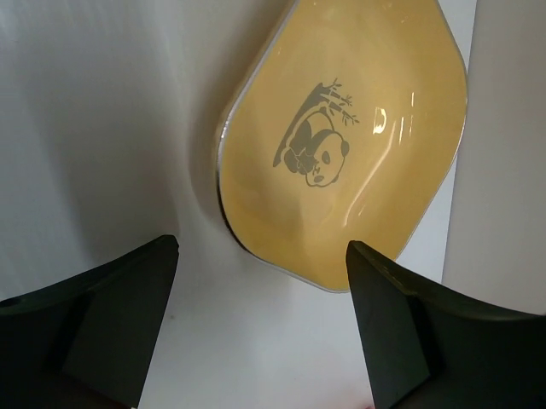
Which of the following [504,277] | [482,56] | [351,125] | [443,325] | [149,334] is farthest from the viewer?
[504,277]

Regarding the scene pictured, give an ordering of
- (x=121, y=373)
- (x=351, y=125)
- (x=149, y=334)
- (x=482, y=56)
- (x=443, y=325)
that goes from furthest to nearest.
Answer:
(x=482, y=56), (x=351, y=125), (x=149, y=334), (x=121, y=373), (x=443, y=325)

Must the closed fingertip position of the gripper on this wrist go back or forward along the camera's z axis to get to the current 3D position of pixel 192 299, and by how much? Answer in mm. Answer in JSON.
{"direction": "forward", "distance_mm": 20}

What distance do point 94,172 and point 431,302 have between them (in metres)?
0.121

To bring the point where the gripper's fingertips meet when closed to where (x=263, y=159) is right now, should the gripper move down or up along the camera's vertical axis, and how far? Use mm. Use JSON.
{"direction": "up", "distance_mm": 40}

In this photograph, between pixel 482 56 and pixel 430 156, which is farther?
pixel 482 56

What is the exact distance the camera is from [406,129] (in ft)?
0.636

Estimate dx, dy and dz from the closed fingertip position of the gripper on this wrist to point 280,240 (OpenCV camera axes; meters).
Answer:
(0.010, 0.001, 0.030)

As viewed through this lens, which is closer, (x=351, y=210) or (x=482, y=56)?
(x=351, y=210)

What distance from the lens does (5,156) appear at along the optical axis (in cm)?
11.0

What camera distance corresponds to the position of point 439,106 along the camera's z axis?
0.189 m

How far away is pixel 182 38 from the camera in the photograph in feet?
0.426

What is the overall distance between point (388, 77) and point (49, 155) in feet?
0.533

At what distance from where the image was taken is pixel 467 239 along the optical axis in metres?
0.290

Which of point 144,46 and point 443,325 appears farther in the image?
point 144,46

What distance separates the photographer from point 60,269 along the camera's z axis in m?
0.130

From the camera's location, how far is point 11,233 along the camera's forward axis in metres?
0.118

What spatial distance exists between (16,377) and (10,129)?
83 millimetres

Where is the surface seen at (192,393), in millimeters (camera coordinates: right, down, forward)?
(-46, 105, 188)

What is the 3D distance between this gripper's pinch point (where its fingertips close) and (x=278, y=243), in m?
0.028

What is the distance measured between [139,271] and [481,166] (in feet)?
0.853

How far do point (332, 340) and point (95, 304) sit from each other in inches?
8.00

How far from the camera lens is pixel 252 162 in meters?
0.159

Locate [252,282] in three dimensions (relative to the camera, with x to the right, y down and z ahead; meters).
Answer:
(-0.011, 0.042, 0.188)

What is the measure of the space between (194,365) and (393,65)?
0.194 m

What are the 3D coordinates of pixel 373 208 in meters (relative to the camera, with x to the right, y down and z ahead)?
(0.060, 0.000, 0.201)

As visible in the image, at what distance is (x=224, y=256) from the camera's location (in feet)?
0.566
